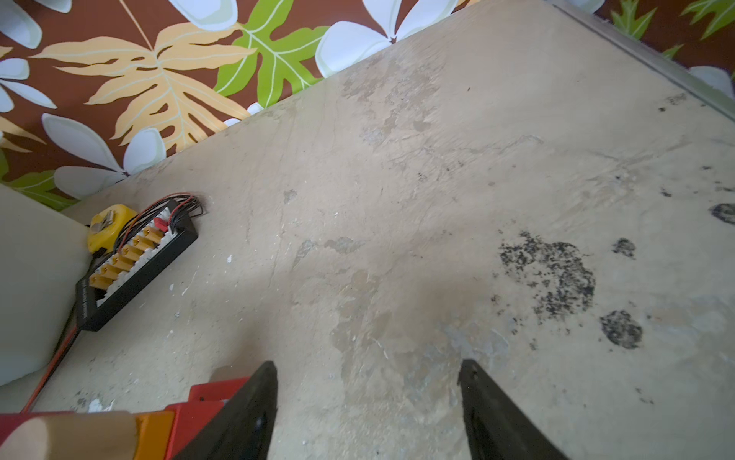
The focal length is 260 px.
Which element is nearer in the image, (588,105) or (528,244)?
(528,244)

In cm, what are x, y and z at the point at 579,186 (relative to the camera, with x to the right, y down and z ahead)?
(15.6, -2.8, 18.9)

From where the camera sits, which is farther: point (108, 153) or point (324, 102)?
point (108, 153)

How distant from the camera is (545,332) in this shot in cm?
15.6

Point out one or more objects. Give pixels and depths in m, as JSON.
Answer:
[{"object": "tan cylinder", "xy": [68, 436], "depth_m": 0.093}]

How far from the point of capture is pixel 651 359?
0.136 metres

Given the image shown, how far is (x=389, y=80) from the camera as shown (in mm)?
321

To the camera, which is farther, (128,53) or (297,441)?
(128,53)

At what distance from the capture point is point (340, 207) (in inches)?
9.88

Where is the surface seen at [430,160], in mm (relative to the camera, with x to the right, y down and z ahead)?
(60, -59, 243)

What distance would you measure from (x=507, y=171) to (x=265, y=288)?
0.228 metres

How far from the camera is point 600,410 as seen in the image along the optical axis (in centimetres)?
13.4

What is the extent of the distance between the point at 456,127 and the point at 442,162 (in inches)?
1.67

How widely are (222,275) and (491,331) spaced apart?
0.795ft

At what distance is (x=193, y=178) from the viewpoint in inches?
14.13

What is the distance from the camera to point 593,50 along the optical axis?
24.3 centimetres

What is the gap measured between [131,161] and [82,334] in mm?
289

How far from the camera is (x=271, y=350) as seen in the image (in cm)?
20.5
